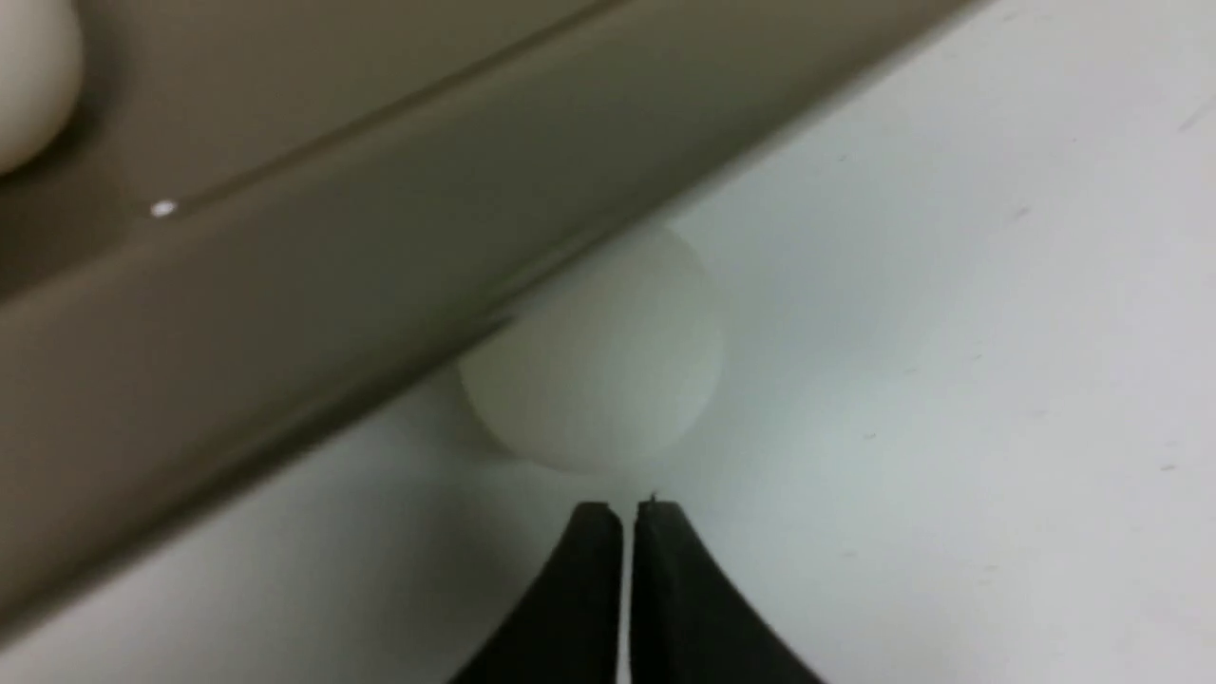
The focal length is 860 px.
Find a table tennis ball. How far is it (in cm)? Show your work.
Location: (593, 378)
Opposite edges: (556, 293), (668, 446)
Span in pixels = √((668 - 556)² + (446 - 293)²) = 190 px
Real span ≈ 3.5 cm
Depth = focal length · real span / span in pixels = 860 · 3.5 / 190 = 15.8 cm
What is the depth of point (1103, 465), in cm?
18.4
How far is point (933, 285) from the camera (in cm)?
18.8
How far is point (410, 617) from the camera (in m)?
0.13
